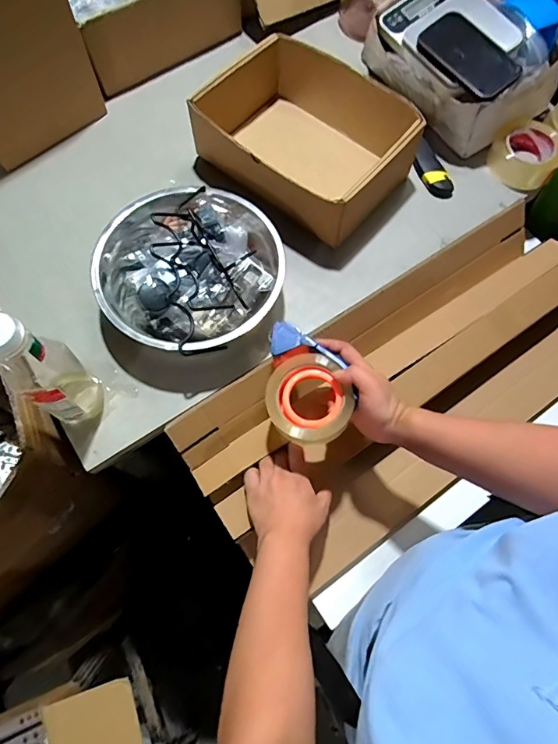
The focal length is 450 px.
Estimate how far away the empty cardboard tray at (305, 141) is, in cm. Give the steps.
Opposite edges: (222, 72), (394, 189)
Physical size ≈ 32.6 cm
Apparent size = √((394 − 222)² + (189 − 72)²) = 208 px
Distance from the camera = focal length × physical size ÷ apparent size = 450 × 32.6 ÷ 208 = 70.5 cm
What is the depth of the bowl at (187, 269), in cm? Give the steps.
Opposite edges: (90, 269), (285, 269)
Physical size ≈ 26.7 cm
Apparent size = 285 − 90 = 195 px
Distance from the camera = focal length × physical size ÷ apparent size = 450 × 26.7 ÷ 195 = 61.6 cm
